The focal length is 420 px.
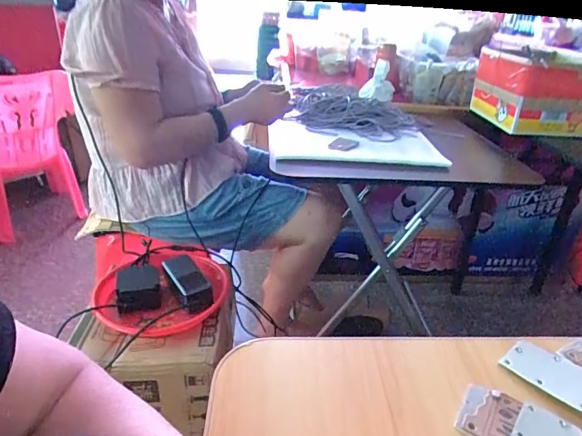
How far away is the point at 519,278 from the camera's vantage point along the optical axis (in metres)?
1.729

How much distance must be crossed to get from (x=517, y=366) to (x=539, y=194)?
4.523 ft

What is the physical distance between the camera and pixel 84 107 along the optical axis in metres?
0.945

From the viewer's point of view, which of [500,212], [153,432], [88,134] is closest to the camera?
[153,432]

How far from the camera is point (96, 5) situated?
2.887ft

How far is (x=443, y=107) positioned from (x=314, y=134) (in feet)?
1.618

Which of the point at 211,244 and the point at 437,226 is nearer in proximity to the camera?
the point at 211,244

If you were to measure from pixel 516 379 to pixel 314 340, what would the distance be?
0.620 ft

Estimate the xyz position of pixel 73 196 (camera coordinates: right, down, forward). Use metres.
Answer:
(-1.038, -0.103, 2.088)

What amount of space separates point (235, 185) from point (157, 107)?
0.234 metres

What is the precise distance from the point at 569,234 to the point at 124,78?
166.7 centimetres

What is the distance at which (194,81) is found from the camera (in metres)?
0.991

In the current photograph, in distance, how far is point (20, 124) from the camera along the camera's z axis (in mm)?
1740

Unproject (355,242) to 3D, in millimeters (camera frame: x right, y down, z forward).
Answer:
(240, 92, 1546)

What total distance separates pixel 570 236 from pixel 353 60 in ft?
3.866

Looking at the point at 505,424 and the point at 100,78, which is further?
the point at 100,78

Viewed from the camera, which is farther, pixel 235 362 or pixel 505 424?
pixel 235 362

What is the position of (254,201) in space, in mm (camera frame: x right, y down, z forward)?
(-84, -37, 979)

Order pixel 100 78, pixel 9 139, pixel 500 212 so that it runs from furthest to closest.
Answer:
pixel 9 139 > pixel 500 212 > pixel 100 78

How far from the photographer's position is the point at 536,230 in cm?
163.2

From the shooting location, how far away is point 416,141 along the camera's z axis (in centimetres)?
111.0

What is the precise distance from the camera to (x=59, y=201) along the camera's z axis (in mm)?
2098

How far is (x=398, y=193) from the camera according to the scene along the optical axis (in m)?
1.445
